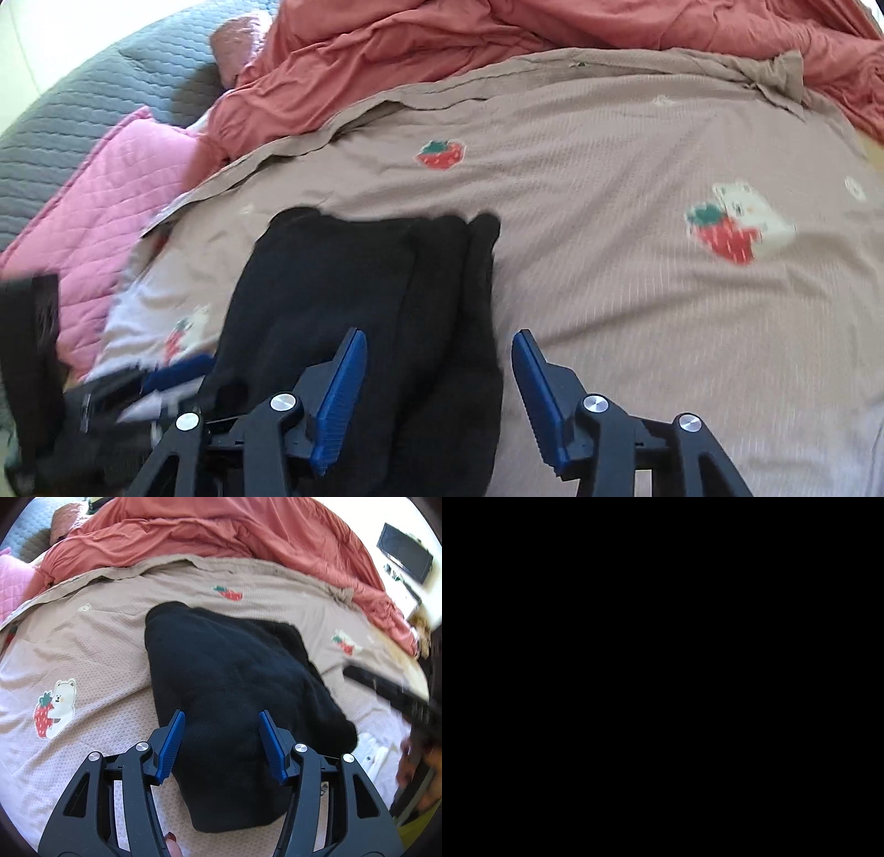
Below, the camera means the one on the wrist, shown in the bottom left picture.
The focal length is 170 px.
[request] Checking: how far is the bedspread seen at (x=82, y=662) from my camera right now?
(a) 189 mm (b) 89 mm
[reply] a
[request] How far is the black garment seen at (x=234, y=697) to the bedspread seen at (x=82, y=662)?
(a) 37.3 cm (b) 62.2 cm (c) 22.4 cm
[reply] c
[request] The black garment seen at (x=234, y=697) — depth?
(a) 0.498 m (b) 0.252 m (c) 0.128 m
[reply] c
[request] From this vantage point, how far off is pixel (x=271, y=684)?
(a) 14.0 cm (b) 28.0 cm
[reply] a
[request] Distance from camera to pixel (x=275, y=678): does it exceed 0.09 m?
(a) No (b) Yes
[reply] b
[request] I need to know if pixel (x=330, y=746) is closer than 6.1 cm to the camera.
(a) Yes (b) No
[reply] b
